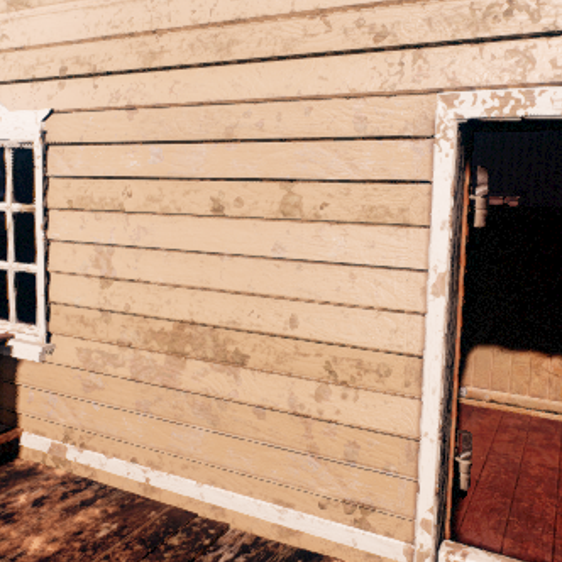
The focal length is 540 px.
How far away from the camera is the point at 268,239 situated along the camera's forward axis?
3006mm

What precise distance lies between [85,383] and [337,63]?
2663mm

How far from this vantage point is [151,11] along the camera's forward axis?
3211mm

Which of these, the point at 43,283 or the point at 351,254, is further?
the point at 43,283

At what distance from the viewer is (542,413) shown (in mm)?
4619

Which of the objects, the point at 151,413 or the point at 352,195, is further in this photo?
the point at 151,413

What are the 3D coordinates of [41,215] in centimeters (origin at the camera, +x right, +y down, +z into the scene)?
(-159, -45, 382)

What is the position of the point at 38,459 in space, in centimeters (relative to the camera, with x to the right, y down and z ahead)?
(-172, 127, 417)

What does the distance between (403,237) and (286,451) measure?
139 centimetres

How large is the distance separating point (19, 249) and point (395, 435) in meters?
4.37

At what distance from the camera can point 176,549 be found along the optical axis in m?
3.15

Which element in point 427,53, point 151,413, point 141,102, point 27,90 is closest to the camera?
point 427,53

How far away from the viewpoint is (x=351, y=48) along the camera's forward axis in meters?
2.63

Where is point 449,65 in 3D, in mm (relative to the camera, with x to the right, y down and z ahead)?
(791, -1009, 2410)

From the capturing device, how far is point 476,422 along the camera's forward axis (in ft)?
14.9

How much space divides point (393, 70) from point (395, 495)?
2.14 meters

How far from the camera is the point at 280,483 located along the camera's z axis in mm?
3141

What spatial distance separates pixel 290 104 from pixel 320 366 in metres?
1.41

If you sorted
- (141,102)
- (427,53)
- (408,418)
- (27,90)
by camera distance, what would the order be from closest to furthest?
(427,53) < (408,418) < (141,102) < (27,90)

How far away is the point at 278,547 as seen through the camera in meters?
3.14

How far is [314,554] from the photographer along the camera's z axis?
3.06m

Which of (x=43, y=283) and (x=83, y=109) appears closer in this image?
(x=83, y=109)

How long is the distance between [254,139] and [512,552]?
2.61 m
